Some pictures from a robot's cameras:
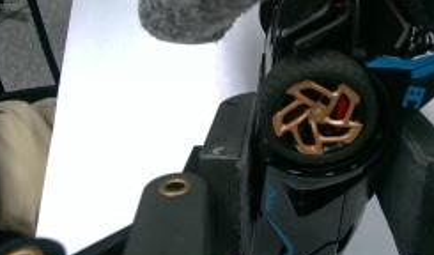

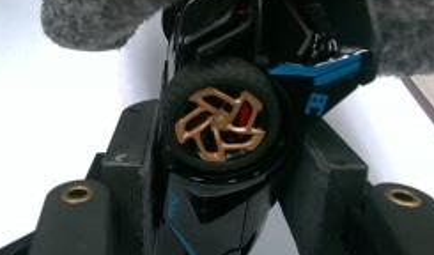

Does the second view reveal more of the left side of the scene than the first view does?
No.
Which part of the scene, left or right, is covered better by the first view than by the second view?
Left.
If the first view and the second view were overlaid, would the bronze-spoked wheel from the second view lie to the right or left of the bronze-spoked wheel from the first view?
Left.
